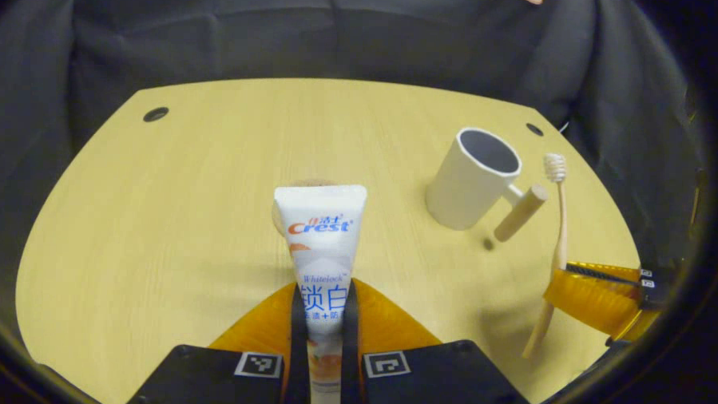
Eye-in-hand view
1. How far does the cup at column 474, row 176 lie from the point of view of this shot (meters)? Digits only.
0.238
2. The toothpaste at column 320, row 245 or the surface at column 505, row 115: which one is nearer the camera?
toothpaste at column 320, row 245
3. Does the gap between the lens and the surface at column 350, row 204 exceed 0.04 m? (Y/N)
Y
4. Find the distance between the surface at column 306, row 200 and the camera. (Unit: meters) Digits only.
0.096
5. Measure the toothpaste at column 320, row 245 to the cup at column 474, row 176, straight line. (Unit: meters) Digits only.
0.195
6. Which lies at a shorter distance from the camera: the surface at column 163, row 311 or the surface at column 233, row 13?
surface at column 163, row 311
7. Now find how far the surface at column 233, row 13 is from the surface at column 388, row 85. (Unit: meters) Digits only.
0.501
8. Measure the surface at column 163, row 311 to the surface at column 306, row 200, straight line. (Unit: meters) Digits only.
0.218
